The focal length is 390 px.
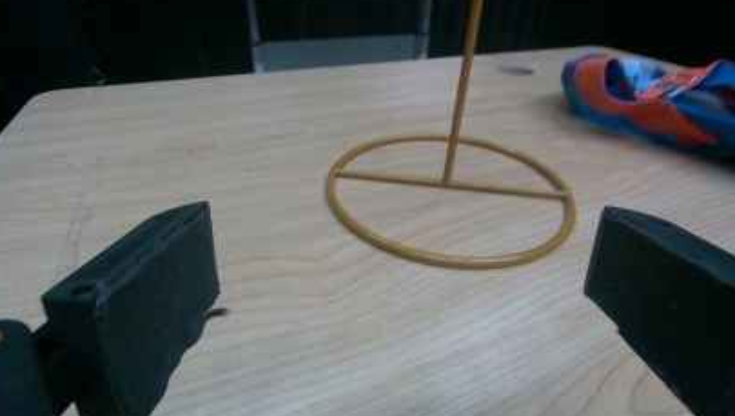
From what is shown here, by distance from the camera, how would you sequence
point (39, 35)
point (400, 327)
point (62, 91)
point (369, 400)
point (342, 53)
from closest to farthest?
point (369, 400), point (400, 327), point (62, 91), point (39, 35), point (342, 53)

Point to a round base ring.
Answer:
[452,200]

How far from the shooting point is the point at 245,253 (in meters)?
0.204

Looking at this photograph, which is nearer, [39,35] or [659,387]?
[659,387]

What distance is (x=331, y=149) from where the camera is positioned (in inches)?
12.14

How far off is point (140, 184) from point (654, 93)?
0.461 m

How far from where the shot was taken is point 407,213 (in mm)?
238

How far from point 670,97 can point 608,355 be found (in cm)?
33.7

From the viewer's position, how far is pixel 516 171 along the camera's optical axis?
28.5 cm

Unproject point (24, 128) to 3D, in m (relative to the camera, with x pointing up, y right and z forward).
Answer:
(0.069, -0.296, 0.332)

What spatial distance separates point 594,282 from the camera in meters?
0.093

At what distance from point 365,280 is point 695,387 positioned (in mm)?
135

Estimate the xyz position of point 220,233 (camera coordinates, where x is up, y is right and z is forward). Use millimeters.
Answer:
(-14, -82, 217)

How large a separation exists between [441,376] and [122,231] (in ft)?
0.606

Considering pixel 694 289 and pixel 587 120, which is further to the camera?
pixel 587 120

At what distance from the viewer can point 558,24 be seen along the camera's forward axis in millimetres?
1434

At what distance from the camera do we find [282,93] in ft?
1.384

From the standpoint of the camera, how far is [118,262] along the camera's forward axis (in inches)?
2.54
